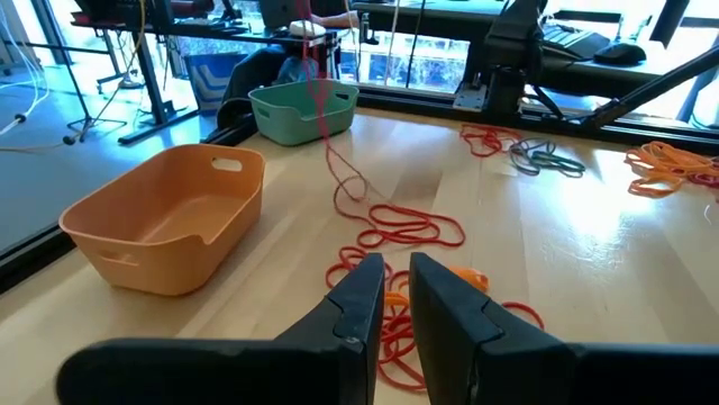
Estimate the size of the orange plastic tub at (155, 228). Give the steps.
Physical span ≈ 15.1 cm
Opposite edges: (97, 269), (263, 169)
Span in pixels = sqrt((263 - 97)^2 + (269 - 169)^2) = 194 px
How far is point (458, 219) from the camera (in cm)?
37.3
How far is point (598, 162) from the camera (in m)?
0.51
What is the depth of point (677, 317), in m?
0.27
